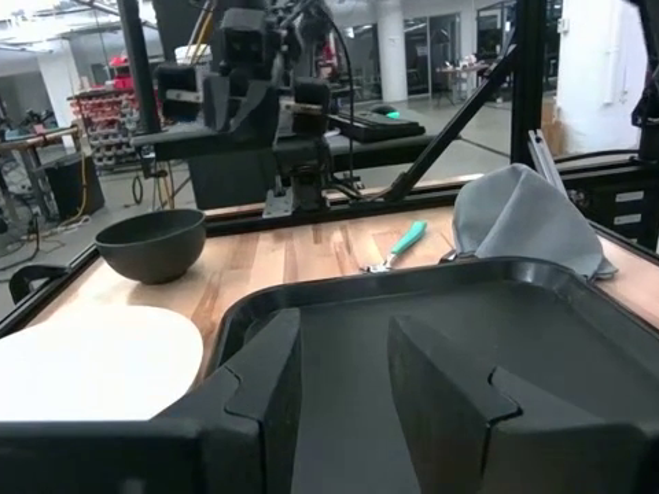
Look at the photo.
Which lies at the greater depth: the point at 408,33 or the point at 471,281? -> the point at 408,33
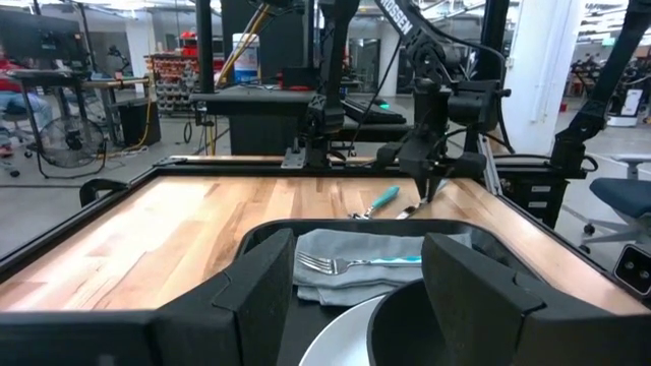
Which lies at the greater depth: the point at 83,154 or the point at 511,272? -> the point at 83,154
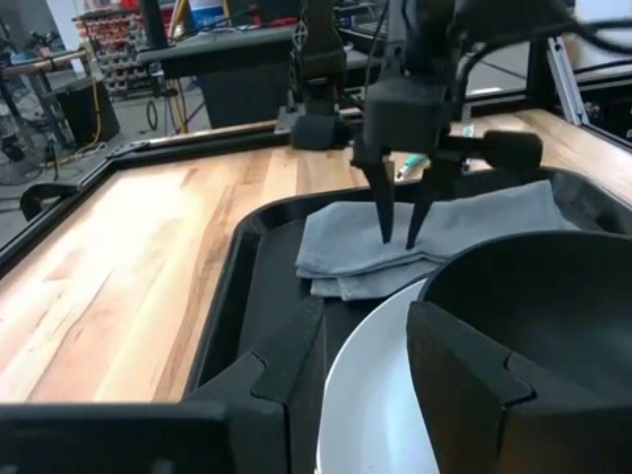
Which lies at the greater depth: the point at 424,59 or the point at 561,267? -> the point at 424,59
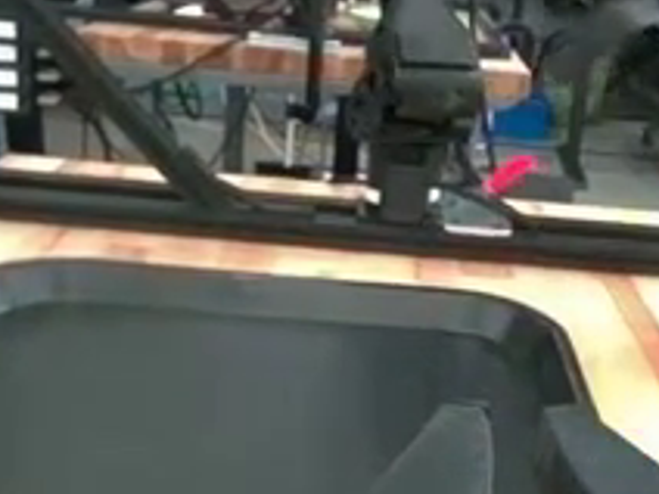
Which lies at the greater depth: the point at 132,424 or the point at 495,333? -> the point at 495,333
